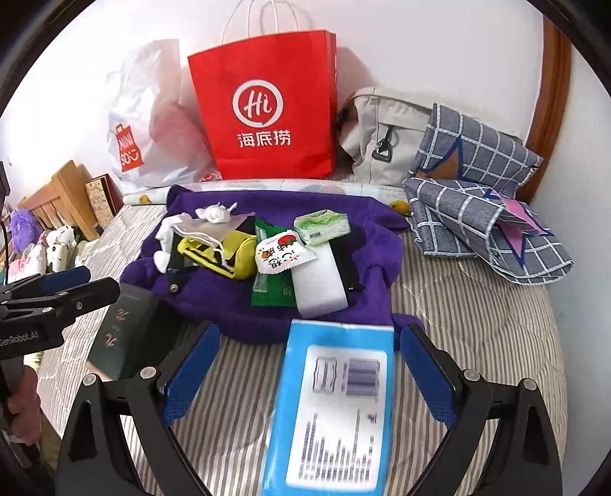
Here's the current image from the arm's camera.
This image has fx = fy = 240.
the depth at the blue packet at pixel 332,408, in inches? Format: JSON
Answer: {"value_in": 5.7}
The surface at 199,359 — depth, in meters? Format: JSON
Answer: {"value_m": 0.088}
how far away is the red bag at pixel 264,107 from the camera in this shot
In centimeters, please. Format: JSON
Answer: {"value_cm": 31.2}
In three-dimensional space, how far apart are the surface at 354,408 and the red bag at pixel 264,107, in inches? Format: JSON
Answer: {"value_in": 15.8}
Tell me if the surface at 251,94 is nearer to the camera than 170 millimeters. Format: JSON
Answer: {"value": false}
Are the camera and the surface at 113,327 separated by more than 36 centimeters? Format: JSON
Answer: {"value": false}
